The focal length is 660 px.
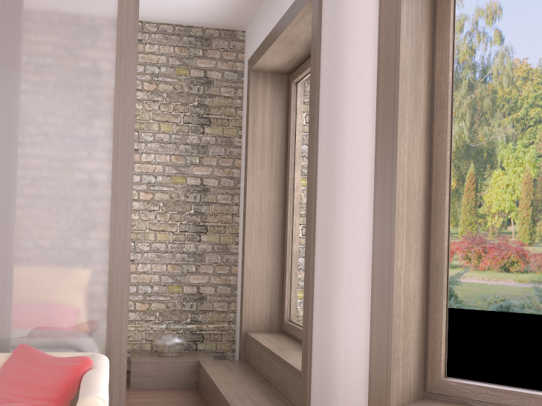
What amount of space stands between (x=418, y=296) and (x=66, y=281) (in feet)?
5.74

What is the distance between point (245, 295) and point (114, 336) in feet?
8.69

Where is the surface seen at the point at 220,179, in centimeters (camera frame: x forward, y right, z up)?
(612, -47, 22)

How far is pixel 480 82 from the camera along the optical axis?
133 inches

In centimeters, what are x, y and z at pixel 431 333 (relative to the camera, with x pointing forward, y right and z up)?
(342, 83, -68)

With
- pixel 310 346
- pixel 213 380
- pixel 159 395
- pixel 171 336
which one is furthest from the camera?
pixel 171 336

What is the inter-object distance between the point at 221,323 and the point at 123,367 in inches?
118

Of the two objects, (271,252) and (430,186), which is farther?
(271,252)

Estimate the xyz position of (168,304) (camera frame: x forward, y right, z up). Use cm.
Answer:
(595, -93, -93)

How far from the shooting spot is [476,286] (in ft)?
10.9

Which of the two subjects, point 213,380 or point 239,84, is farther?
point 239,84

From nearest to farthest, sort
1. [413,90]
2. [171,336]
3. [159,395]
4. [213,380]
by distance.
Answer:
[413,90]
[213,380]
[159,395]
[171,336]

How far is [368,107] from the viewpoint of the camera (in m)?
3.34

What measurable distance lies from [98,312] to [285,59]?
3.04 metres

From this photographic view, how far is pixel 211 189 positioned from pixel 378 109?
9.99 feet

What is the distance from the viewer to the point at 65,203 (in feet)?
10.1

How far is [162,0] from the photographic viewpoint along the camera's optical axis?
5504 mm

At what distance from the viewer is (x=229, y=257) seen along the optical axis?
240 inches

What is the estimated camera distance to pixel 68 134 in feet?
10.2

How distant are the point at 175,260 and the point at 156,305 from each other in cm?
44

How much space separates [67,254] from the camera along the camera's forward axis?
10.1 ft

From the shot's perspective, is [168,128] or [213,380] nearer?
[213,380]

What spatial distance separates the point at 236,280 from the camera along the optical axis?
6109mm
